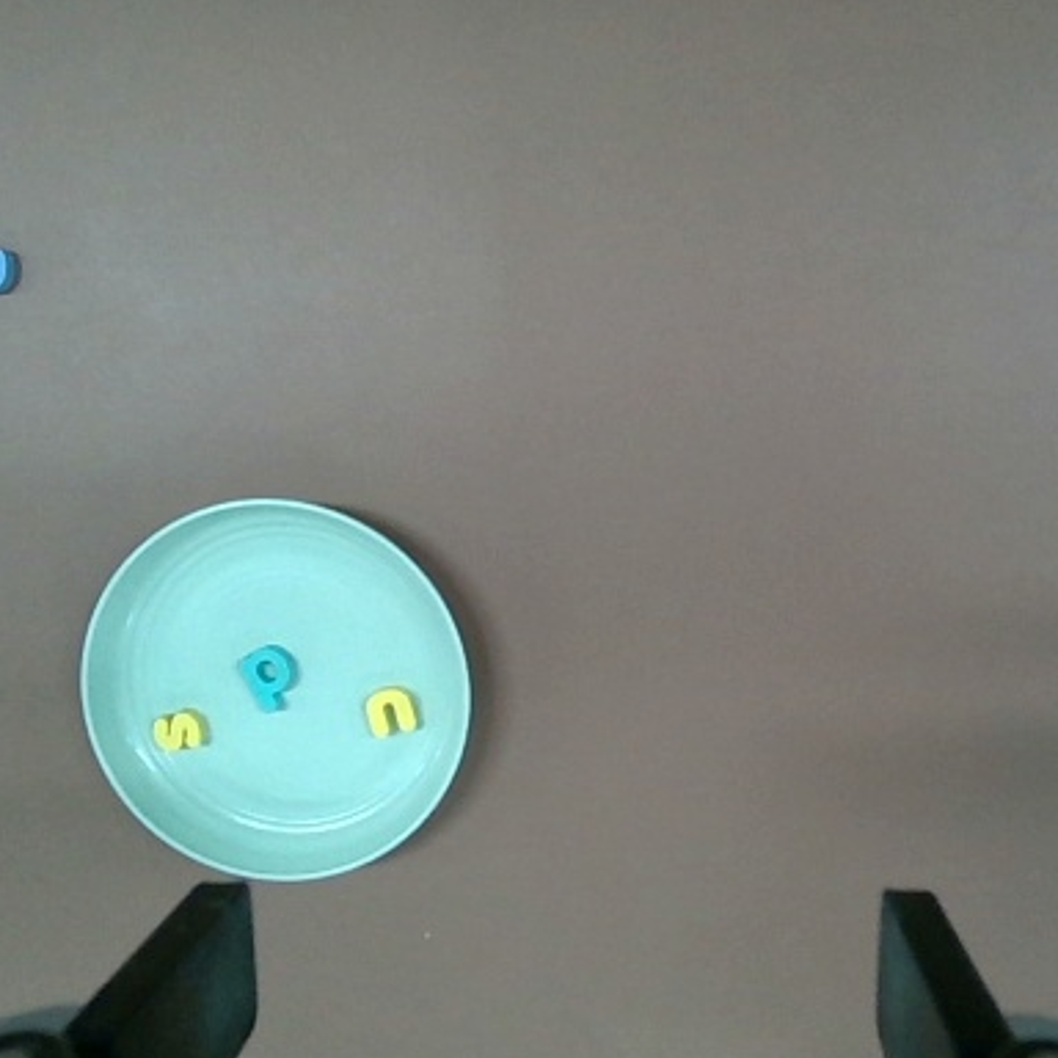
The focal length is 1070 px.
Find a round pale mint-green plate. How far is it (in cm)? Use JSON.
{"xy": [293, 794], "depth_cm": 56.7}
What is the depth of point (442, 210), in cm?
53.3
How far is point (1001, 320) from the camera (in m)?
0.533
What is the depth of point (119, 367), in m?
0.545
